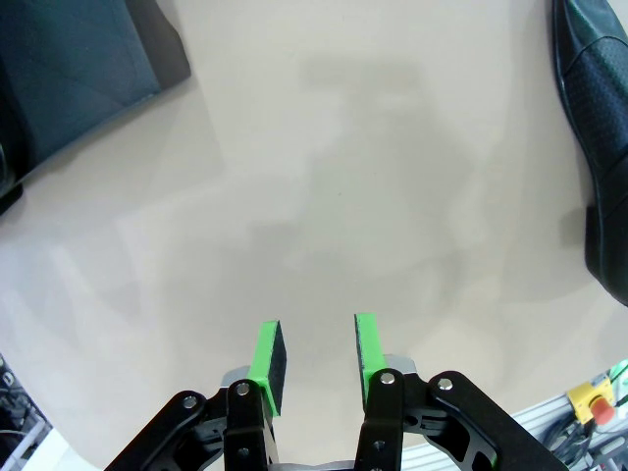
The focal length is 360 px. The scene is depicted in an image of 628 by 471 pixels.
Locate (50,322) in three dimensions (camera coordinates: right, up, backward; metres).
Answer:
(-0.309, -0.094, -0.328)

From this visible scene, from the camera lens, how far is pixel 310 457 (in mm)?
359

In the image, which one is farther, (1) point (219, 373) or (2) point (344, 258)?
(1) point (219, 373)

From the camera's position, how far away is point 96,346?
1.087ft

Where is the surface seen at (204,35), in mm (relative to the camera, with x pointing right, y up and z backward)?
(-82, 154, -226)

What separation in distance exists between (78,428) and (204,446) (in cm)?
47.9

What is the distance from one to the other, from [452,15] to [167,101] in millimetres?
225

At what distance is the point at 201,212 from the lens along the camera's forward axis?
272 mm

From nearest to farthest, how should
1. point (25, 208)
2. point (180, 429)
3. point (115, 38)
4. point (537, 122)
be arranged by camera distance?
1. point (180, 429)
2. point (115, 38)
3. point (537, 122)
4. point (25, 208)

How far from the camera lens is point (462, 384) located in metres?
0.094

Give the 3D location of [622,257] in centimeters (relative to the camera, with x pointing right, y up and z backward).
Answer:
(23.6, -1.2, -19.9)

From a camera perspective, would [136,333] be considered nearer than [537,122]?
No

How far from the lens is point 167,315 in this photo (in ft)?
1.010

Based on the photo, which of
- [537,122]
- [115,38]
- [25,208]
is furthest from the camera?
[25,208]

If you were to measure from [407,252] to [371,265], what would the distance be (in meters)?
0.030

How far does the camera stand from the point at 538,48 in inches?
8.24

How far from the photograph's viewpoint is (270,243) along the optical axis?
277 mm

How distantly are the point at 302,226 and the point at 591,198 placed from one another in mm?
254

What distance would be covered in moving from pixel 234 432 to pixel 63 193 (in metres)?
0.304

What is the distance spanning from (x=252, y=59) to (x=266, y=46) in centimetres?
1.4

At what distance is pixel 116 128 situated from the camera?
0.253m

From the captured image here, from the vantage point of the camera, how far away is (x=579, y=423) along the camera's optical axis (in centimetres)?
47.5
